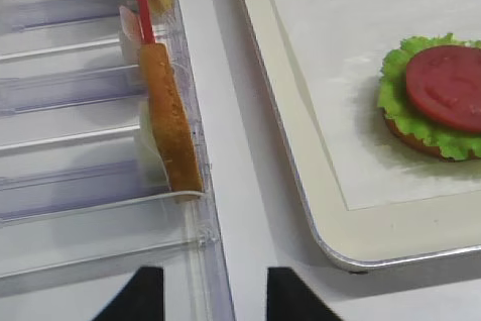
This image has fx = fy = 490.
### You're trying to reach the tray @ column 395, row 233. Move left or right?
Right.

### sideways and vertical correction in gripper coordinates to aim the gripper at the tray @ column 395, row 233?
11.6cm to the right, 7.1cm down.

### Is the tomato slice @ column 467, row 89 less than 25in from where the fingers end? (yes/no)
Yes.

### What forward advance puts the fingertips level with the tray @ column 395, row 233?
17.8cm.

